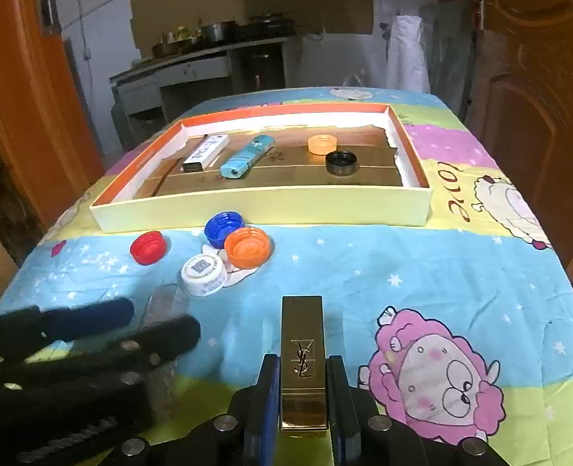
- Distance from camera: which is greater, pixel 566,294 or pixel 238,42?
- Pixel 238,42.
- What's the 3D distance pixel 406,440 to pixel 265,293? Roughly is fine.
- Approx. 0.13 metres.
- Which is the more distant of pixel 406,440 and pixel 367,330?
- Pixel 367,330.
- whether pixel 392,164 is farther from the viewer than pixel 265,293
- Yes.
